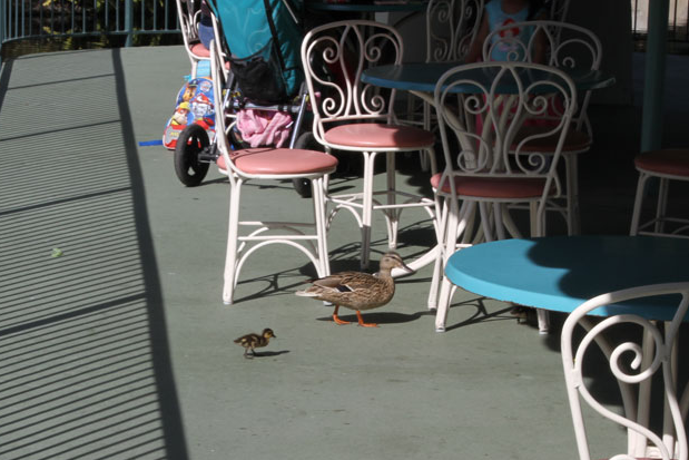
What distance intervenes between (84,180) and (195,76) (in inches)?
51.7

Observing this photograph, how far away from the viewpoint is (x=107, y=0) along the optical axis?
15483 millimetres

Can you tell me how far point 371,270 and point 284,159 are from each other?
900mm

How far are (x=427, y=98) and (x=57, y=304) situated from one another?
1876mm

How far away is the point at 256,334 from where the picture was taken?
18.7 ft

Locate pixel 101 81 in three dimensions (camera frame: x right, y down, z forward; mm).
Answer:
(-2273, -1387, 13106)

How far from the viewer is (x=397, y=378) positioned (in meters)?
5.36

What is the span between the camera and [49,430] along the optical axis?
15.4 ft

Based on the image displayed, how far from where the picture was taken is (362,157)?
9.75 metres

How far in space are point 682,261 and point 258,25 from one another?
486 centimetres

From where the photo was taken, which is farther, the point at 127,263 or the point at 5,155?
the point at 5,155

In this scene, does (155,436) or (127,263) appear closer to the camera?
(155,436)

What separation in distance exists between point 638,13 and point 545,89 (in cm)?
1518

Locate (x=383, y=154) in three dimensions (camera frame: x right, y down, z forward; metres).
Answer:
(0.26, -0.51, 9.49)

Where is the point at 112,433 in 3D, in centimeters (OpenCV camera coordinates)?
(-78, 69, 469)

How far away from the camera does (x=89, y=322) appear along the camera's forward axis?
5.95m

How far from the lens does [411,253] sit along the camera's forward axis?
288 inches

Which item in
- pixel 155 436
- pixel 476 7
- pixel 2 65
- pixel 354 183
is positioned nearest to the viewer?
pixel 155 436

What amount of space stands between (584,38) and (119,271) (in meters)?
6.48

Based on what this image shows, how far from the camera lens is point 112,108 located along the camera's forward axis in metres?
11.8

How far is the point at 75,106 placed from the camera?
38.7 ft

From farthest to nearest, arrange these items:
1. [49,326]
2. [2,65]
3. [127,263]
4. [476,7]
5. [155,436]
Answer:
1. [2,65]
2. [476,7]
3. [127,263]
4. [49,326]
5. [155,436]
